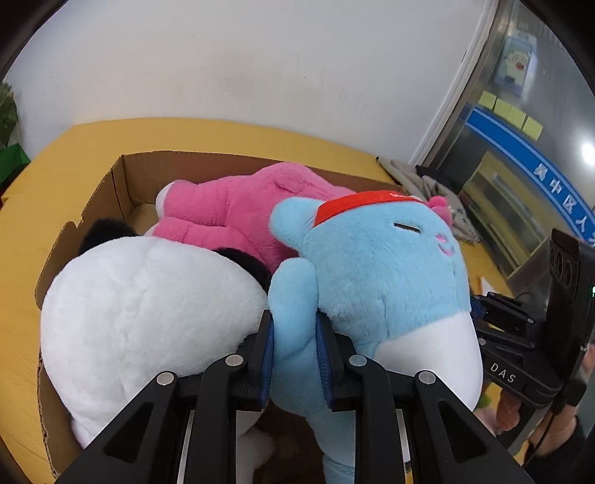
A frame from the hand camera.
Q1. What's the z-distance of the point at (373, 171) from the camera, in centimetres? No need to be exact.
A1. Looks like 72 centimetres.

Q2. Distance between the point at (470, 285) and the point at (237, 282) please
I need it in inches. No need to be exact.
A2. Somewhere around 24 inches.

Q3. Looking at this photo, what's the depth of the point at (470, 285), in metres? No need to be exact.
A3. 0.47 metres from the camera.

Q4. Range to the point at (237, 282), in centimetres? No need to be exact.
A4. Depth: 13 centimetres.

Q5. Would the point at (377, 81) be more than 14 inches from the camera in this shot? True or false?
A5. true

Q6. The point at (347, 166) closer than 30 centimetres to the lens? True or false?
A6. false

